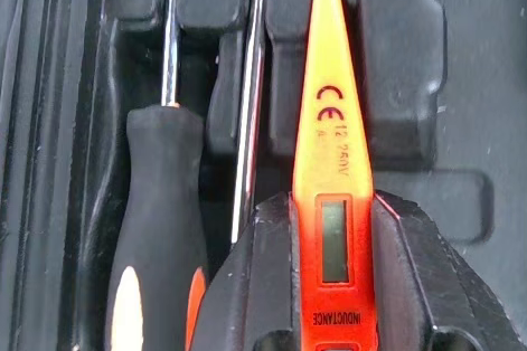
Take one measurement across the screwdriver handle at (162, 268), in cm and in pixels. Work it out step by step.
True span ≈ 2.0 cm
Edge pixels: (113, 263), (194, 272)
Apparent span = √((194 - 113)² + (272 - 263)²) = 81 px
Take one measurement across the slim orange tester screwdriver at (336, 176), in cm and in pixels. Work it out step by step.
True span ≈ 1.6 cm
Edge pixels: (293, 178), (372, 175)
Apparent span = √((372 - 293)² + (178 - 175)²) = 79 px
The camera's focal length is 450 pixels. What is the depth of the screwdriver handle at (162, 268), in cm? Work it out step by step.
Distance from the camera = focal length × true span / apparent span = 450 × 2.0 / 81 = 11.1 cm
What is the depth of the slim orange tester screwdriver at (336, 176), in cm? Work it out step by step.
Distance from the camera = focal length × true span / apparent span = 450 × 1.6 / 79 = 9.1 cm
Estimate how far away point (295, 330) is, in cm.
6.0
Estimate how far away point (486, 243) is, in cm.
11.2
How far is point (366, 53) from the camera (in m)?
0.103
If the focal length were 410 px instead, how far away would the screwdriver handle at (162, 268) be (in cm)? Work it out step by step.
Distance from the camera = focal length × true span / apparent span = 410 × 2.0 / 81 = 10.1 cm
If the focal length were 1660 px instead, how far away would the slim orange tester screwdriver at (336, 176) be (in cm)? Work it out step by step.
Distance from the camera = focal length × true span / apparent span = 1660 × 1.6 / 79 = 33.6 cm
